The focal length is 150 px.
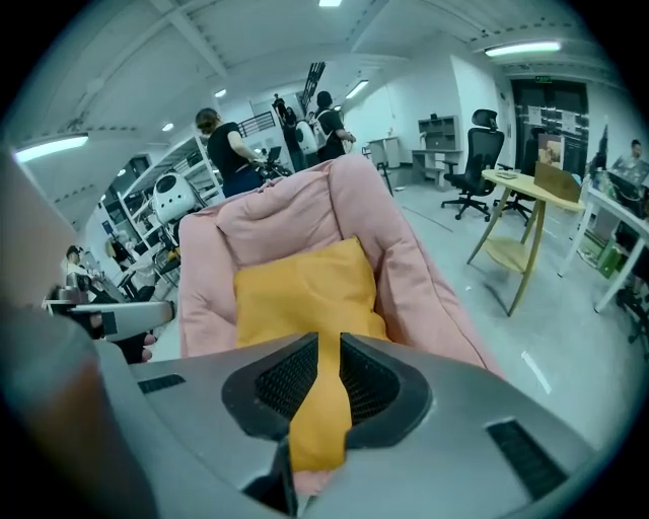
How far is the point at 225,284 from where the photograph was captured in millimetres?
386

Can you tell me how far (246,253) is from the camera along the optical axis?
16.98 inches

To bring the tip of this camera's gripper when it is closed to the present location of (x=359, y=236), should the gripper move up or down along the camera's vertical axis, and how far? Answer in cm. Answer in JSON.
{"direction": "up", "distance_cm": 11.1}

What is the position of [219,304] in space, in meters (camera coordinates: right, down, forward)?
(-0.293, 0.123, 0.353)

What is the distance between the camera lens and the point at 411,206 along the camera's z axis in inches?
78.81

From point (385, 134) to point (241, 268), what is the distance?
13.513ft

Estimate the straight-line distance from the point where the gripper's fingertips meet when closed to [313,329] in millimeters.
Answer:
169

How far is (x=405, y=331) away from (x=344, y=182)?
15.37 inches

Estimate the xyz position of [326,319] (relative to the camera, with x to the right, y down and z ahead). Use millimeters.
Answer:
(-4, 110, 264)

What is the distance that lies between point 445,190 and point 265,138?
18.330 ft

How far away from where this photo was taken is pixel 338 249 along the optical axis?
0.38 meters

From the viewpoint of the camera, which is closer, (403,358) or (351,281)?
(403,358)

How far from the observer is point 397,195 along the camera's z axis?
250.2 cm

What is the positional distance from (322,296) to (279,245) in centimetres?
22.2

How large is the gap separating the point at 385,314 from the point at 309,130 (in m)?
2.06

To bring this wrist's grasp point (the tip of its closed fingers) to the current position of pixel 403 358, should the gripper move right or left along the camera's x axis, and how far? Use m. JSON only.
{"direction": "right", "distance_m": 0.044}

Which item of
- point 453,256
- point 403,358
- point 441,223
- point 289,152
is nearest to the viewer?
point 403,358

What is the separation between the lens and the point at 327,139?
156.0 centimetres

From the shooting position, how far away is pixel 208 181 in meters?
1.93

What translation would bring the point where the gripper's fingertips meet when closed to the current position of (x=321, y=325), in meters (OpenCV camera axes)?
(-0.005, 0.066, 0.152)

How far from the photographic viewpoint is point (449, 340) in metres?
0.19

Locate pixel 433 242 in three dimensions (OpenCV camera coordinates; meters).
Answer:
(0.995, -0.152, 1.289)

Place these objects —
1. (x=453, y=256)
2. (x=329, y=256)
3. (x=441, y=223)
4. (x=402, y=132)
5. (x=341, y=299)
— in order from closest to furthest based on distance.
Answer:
(x=341, y=299), (x=329, y=256), (x=453, y=256), (x=441, y=223), (x=402, y=132)

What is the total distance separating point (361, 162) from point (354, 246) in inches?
9.55

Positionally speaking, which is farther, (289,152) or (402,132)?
(289,152)

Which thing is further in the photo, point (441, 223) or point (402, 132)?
point (402, 132)

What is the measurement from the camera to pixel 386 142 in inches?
106.88
